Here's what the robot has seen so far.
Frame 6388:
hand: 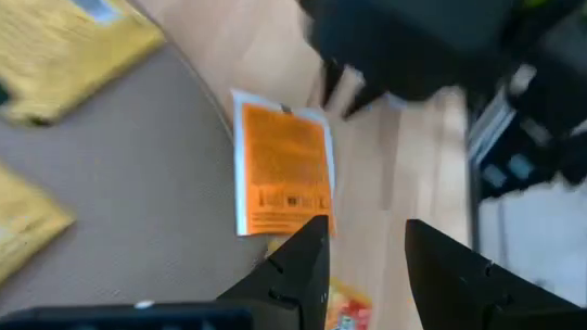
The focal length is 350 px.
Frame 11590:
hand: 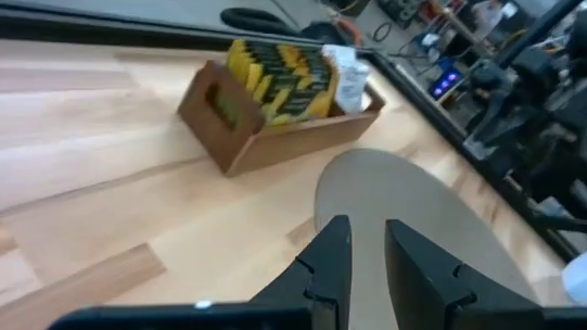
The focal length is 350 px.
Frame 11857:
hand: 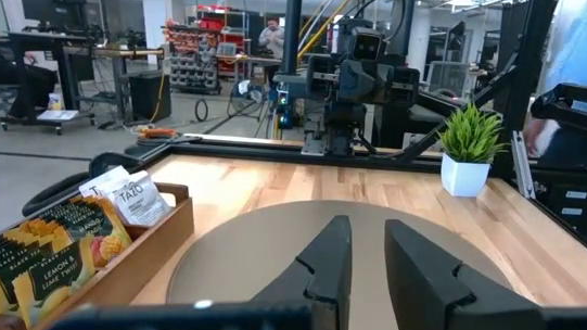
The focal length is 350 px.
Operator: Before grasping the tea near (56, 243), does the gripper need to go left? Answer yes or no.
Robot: yes
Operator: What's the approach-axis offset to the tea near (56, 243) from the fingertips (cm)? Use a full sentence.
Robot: Counting only the direction the gripper points, the tea near (56, 243) is ahead of the jaw tips by 15.0 cm.
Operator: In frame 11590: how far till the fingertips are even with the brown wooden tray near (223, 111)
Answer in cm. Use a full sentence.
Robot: The approach depth from the fingertips to the brown wooden tray near (223, 111) is about 17.2 cm.
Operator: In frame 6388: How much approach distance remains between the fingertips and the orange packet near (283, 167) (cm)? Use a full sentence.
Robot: Counting only the direction the gripper points, the orange packet near (283, 167) is ahead of the jaw tips by 8.7 cm.
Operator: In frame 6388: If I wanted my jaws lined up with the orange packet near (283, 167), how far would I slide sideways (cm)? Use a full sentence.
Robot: The horizontal offset in the image from the tool tip to the orange packet near (283, 167) is 4.2 cm left.
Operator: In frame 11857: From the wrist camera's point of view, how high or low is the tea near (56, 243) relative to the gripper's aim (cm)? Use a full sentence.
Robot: In the eye-in-hand camera, the up/down gap between the gripper's aim and the tea near (56, 243) is 9.7 cm down.
